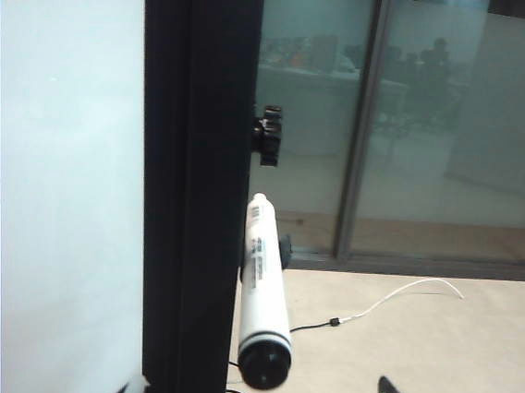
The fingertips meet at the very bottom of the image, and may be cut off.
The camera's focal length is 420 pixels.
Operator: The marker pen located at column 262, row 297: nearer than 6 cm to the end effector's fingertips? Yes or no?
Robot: Yes.
